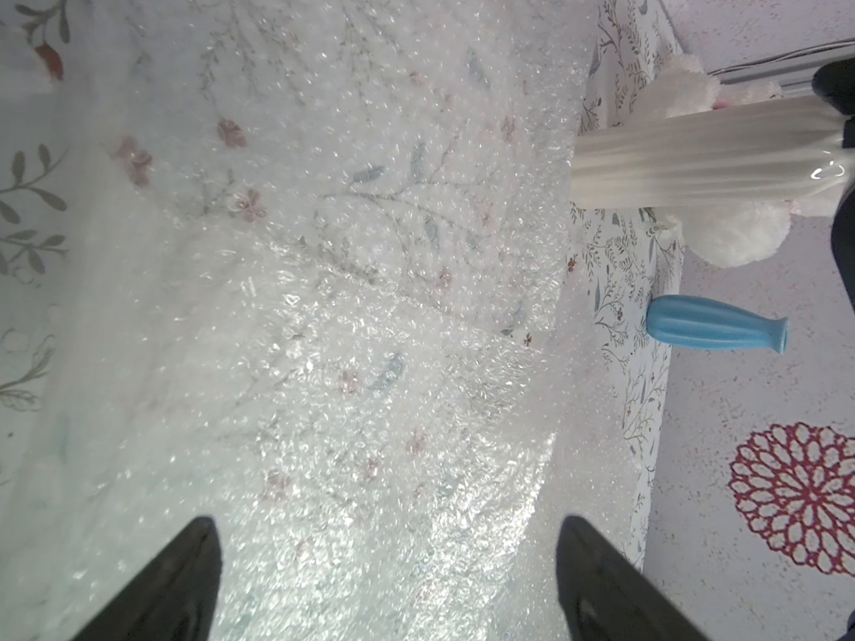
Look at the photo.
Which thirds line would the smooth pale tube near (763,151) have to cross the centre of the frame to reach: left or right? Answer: left
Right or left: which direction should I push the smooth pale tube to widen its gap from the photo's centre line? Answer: right
